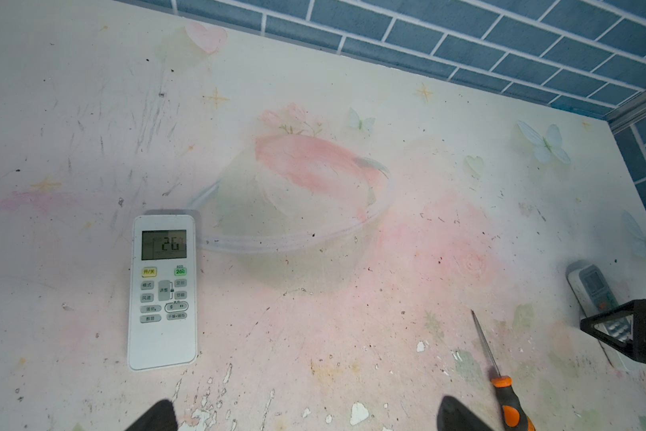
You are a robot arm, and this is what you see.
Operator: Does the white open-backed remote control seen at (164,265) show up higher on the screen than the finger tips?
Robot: Yes.
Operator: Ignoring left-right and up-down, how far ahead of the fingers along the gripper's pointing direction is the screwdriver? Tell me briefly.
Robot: The screwdriver: 4.5 inches.
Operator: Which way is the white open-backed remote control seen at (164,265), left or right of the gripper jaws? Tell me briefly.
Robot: Confirmed: left.
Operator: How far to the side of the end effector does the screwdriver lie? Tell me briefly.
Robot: Roughly 9.2 inches to the right.
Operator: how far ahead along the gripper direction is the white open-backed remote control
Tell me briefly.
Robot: 6.2 inches.
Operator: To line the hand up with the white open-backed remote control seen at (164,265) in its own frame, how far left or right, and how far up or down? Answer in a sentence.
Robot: The gripper should go 5.0 inches to the left and 1.2 inches down.
